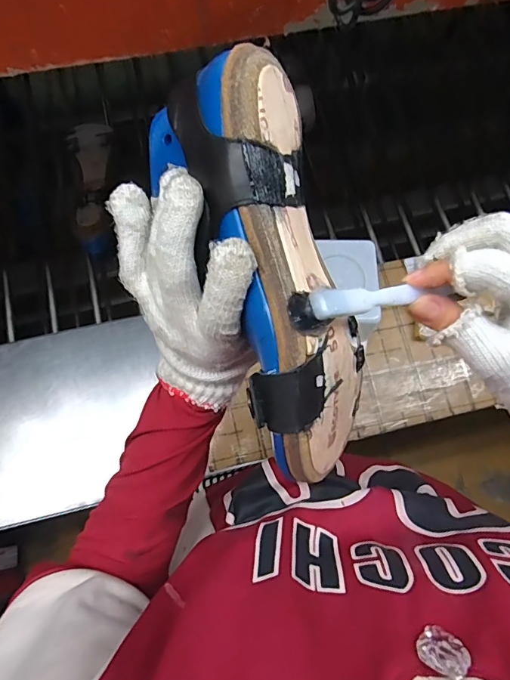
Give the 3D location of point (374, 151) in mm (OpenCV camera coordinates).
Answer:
(306, -481, 1122)

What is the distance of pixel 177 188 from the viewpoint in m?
0.214

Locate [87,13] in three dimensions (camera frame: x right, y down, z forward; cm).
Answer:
(-9.7, -18.9, 26.1)

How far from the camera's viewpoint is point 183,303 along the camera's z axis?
244 mm

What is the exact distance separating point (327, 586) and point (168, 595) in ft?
0.301

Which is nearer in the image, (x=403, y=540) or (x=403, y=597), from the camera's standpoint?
(x=403, y=597)

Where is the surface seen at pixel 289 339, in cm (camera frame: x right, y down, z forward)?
(1.7, 0.0, 20.7)

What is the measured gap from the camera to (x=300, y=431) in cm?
21.8

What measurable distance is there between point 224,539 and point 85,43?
1.060ft

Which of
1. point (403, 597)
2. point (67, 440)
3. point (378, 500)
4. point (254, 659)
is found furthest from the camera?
point (67, 440)

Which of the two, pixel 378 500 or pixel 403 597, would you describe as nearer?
pixel 403 597

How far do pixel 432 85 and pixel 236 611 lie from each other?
1362 mm

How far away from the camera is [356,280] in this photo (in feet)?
1.728

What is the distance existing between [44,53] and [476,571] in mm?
395

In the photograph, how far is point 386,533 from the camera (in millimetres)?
289

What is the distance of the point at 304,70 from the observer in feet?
3.337

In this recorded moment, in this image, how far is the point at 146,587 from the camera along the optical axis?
32.0 cm

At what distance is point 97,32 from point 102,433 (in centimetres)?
45.8

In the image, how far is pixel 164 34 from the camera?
281mm

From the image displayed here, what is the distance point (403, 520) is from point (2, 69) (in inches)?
15.66

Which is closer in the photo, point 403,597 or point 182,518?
point 403,597

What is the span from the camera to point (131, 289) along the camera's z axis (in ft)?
0.894

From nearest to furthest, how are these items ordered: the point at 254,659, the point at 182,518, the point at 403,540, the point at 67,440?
1. the point at 254,659
2. the point at 403,540
3. the point at 182,518
4. the point at 67,440
